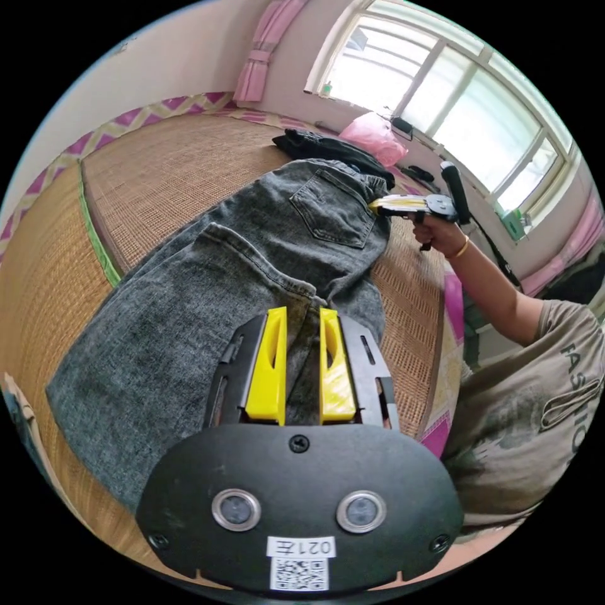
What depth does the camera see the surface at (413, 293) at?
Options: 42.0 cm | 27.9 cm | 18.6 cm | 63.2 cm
42.0 cm
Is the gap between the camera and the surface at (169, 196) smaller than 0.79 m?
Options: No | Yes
Yes
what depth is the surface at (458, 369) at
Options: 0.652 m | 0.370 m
0.370 m
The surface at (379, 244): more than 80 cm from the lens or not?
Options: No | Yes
No
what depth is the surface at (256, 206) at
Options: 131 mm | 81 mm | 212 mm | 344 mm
344 mm
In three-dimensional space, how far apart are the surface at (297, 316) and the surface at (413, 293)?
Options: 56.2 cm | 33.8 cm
33.8 cm
